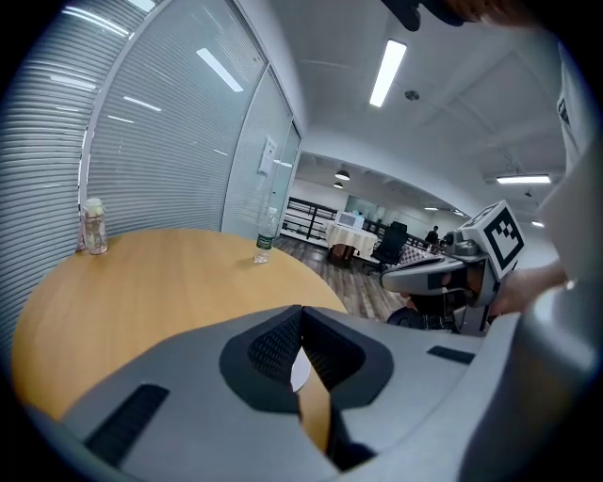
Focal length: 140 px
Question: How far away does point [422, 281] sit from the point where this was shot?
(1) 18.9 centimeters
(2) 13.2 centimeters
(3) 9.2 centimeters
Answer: (2)

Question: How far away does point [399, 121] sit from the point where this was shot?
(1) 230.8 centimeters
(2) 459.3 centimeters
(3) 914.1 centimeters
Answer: (1)

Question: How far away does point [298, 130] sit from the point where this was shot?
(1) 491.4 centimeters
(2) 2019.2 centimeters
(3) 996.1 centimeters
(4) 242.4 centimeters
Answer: (4)

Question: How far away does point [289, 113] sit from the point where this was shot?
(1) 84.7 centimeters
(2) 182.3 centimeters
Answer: (2)

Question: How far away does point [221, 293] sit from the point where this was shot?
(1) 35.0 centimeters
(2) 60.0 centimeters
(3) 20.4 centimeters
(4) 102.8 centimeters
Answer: (1)

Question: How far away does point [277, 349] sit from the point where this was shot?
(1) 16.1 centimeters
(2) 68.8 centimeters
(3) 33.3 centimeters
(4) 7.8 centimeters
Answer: (4)

